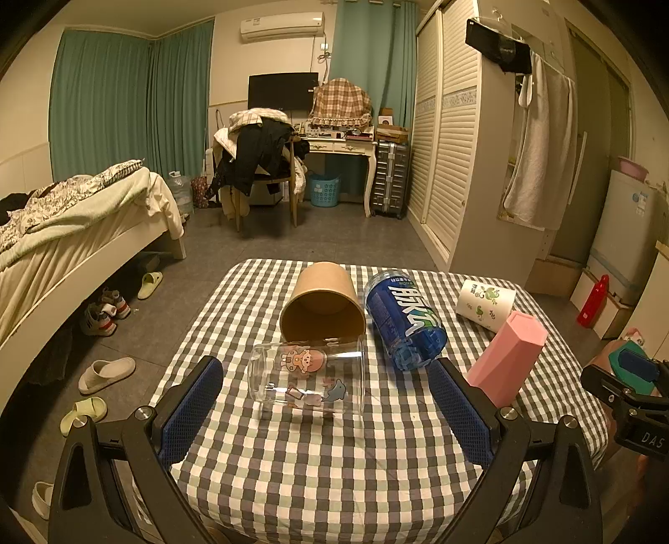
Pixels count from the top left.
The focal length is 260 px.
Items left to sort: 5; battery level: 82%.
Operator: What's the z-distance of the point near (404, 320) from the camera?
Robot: 24.7 centimeters
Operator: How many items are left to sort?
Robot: 5 items.
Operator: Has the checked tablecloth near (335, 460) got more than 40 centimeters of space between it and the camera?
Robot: no
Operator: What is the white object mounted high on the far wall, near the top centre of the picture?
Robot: It is an air conditioner.
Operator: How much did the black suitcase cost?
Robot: The photo cannot show its price.
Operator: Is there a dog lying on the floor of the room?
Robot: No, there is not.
